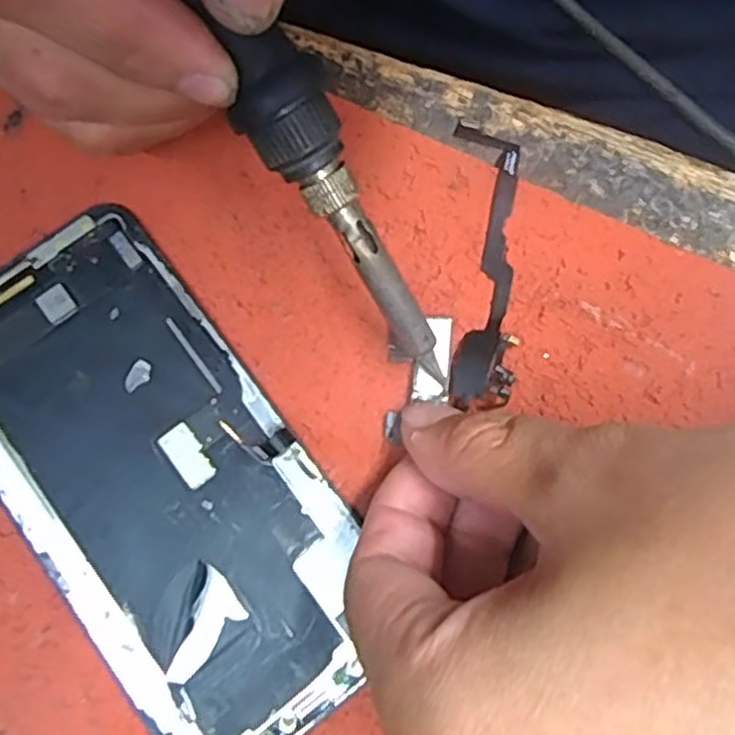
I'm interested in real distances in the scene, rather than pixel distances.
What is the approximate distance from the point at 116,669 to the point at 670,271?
0.577 ft

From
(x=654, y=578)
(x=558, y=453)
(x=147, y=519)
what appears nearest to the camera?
(x=654, y=578)

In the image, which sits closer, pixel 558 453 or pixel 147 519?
pixel 558 453

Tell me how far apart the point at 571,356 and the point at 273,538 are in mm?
92

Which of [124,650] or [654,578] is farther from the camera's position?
[124,650]

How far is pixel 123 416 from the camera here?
19.2 cm

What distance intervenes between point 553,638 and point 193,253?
0.453 feet

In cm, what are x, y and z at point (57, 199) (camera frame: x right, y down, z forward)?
(-8.6, -4.7, 20.4)

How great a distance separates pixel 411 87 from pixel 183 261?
0.085 meters

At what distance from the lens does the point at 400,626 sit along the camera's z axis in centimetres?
13.4

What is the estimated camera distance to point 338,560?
0.187 m

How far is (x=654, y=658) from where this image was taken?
0.332 ft

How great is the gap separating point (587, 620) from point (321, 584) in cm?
9.1

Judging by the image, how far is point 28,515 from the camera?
0.187m

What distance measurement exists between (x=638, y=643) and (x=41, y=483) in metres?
0.147

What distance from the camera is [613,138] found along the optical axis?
21.6 cm

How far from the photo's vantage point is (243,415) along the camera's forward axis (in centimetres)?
19.3

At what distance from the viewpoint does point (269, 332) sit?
0.200m

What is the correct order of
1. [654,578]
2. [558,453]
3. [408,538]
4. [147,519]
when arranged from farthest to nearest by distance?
1. [147,519]
2. [408,538]
3. [558,453]
4. [654,578]

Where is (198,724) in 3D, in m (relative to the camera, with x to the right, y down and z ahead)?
(-0.040, 0.084, 0.180)

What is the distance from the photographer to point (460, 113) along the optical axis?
21.7 cm

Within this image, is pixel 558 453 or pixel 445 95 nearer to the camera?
pixel 558 453

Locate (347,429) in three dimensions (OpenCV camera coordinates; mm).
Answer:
(-5, 16, 196)
